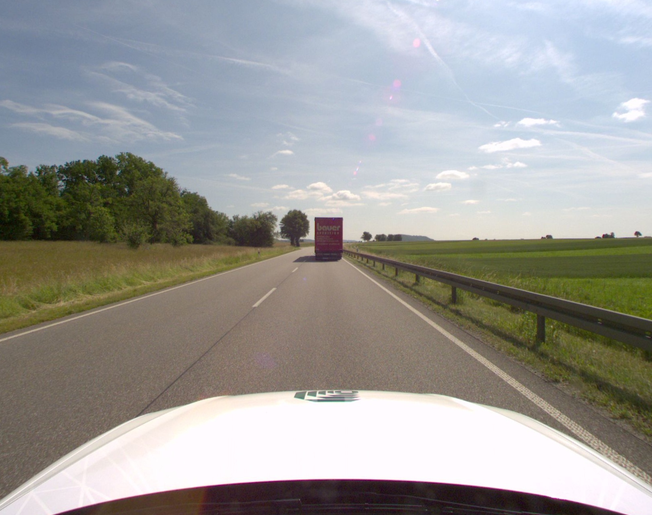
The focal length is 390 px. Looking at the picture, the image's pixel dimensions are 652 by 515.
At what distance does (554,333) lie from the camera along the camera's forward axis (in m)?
6.67

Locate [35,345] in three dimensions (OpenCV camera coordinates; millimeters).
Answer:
(-4590, 1365, 6179)

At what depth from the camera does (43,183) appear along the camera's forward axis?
250ft

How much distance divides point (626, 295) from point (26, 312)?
101ft

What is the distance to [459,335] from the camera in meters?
6.56

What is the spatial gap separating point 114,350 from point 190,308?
3908mm

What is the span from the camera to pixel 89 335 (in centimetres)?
679

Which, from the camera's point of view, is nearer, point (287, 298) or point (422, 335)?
point (422, 335)

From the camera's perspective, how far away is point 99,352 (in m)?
5.72

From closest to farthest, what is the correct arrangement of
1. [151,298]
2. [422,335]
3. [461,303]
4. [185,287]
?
[422,335], [461,303], [151,298], [185,287]

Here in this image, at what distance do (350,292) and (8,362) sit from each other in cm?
867

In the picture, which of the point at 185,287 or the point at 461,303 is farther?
the point at 185,287

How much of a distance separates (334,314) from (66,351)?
15.9 feet

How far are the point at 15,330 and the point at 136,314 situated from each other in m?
2.17

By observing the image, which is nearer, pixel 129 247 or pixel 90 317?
pixel 90 317

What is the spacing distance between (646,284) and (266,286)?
30.2 metres

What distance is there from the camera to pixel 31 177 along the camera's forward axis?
2619 inches

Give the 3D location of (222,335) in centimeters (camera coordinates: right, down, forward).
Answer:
(-174, 128, 660)

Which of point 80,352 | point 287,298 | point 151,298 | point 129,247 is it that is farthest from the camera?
point 129,247

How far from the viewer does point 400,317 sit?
817 cm

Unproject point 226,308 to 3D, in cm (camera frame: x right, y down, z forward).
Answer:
(-243, 121, 956)

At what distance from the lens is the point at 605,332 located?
436 centimetres

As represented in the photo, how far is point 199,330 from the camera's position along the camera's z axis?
23.3 feet
